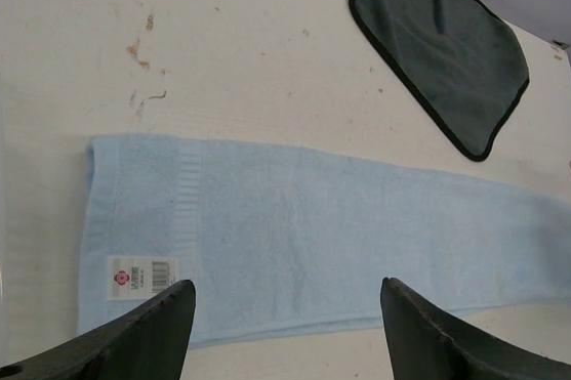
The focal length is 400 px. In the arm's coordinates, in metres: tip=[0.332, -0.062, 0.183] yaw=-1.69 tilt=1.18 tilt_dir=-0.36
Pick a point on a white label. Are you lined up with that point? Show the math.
White label: pixel (136, 278)
Where the gripper would land, going straight down: (177, 307)
Error right in the picture ≈ -0.031 m
Error up in the picture ≈ 0.020 m
Picture right, in the arm's axes = (cos(yaw), sin(yaw)) = (cos(-1.69), sin(-1.69)) = (-0.119, -0.993)
Picture up, in the arm's axes = (-sin(yaw), cos(yaw)) = (0.993, -0.119)
Move = error right × picture right + error up × picture up = -0.031 × (-0.119, -0.993) + 0.020 × (0.993, -0.119) = (0.024, 0.028) m
Target = tip + move = (0.332, -0.062) + (0.024, 0.028) = (0.356, -0.034) m
Distance to move = √(0.024² + 0.028²) = 0.037 m
Lined up (within 0.02 m)? 0.037 ≥ 0.02, so no
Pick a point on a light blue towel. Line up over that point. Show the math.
Light blue towel: pixel (287, 237)
Where the gripper would land, going straight down: (177, 307)
Error right in the picture ≈ 0.089 m
Error up in the picture ≈ 0.063 m
Picture right, in the arm's axes = (cos(yaw), sin(yaw)) = (cos(-1.69), sin(-1.69)) = (-0.119, -0.993)
Picture up, in the arm's axes = (-sin(yaw), cos(yaw)) = (0.993, -0.119)
Move = error right × picture right + error up × picture up = 0.089 × (-0.119, -0.993) + 0.063 × (0.993, -0.119) = (0.052, -0.096) m
Target = tip + move = (0.332, -0.062) + (0.052, -0.096) = (0.384, -0.158) m
Distance to move = √(0.052² + (-0.096)²) = 0.109 m
Already lined up (within 0.02 m)? 0.109 ≥ 0.02, so no
